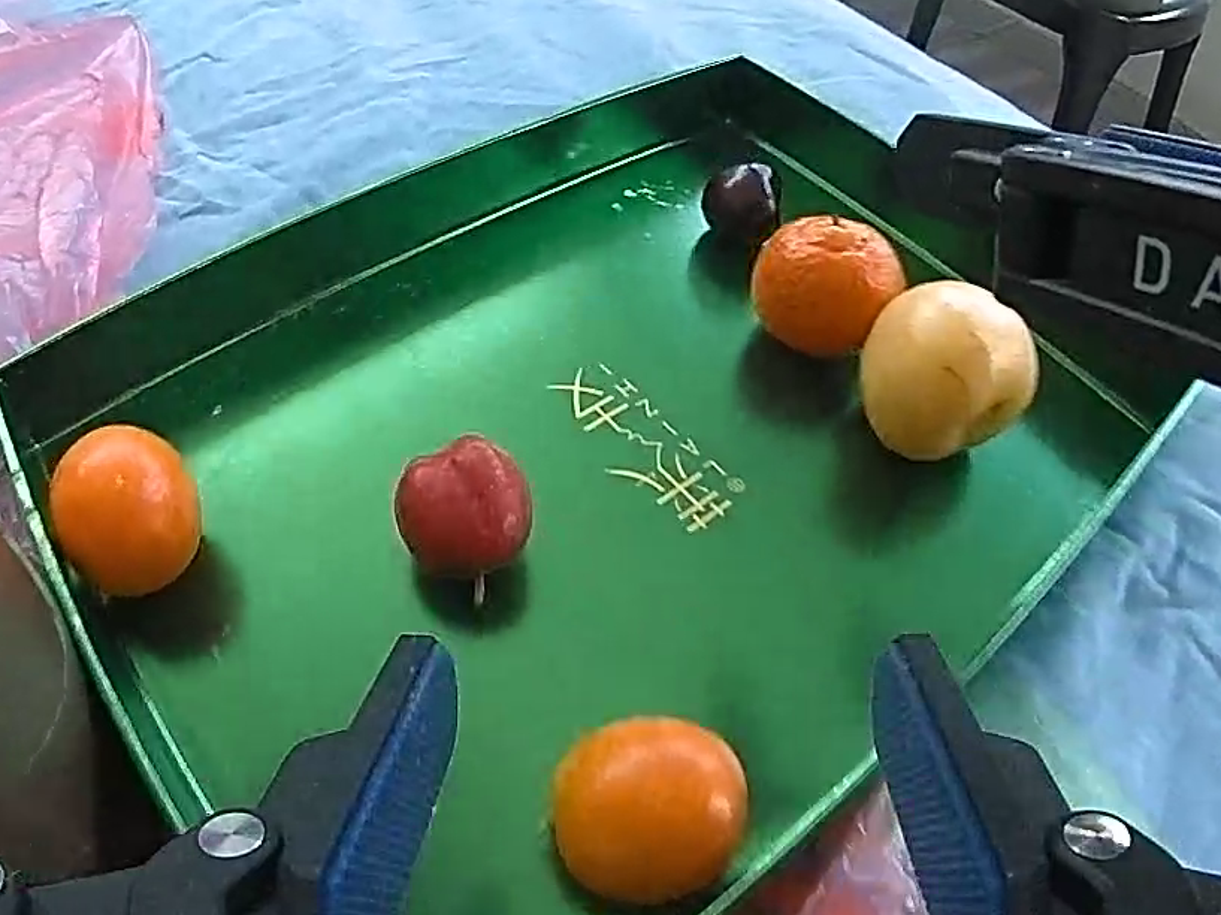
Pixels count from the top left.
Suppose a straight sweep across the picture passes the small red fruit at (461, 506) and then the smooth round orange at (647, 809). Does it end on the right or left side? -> Right.
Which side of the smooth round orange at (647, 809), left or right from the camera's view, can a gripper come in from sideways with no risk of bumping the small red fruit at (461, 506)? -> Right.
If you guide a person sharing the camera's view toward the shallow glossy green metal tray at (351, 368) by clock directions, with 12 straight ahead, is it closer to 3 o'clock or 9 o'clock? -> 9 o'clock.
